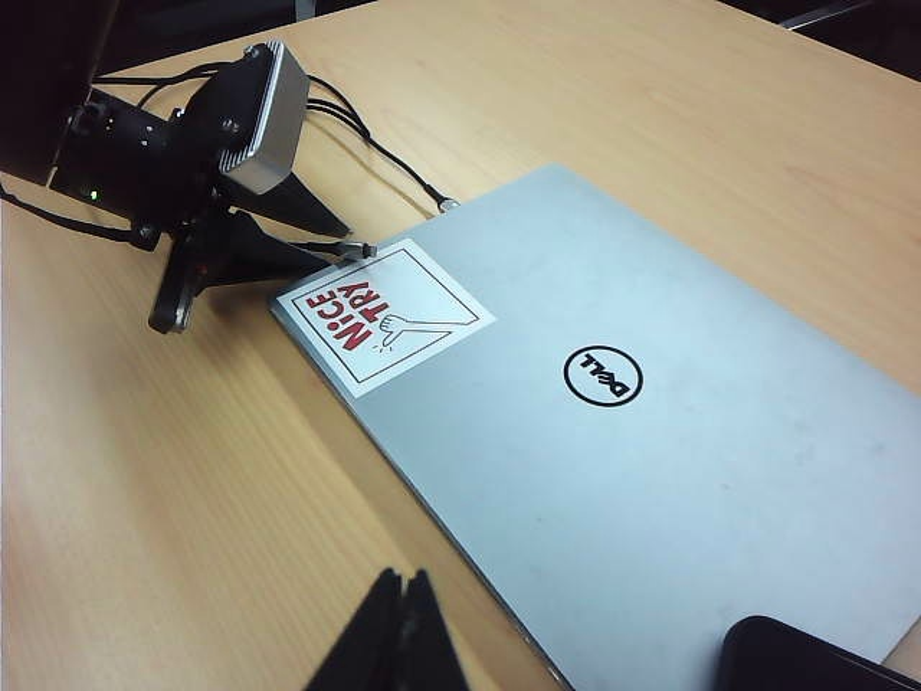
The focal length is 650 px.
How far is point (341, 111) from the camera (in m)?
0.55
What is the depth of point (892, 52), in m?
1.70
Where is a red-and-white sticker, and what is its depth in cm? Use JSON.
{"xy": [384, 313], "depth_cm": 36.5}
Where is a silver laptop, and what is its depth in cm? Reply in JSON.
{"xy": [659, 461], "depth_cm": 30.1}
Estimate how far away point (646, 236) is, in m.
0.41
